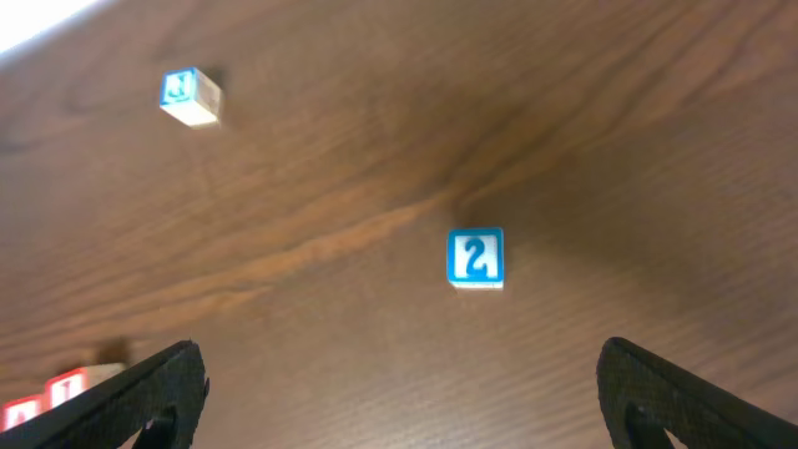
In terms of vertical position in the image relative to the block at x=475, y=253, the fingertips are further down.
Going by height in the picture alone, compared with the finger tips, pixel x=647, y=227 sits higher.
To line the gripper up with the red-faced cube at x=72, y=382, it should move 21.0cm left and 13.1cm down.
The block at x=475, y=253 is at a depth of 21.6cm.
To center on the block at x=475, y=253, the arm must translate right.
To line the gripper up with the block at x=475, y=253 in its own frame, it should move 4.2cm right and 3.4cm down.
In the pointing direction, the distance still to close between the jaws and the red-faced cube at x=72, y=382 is 12.1cm.
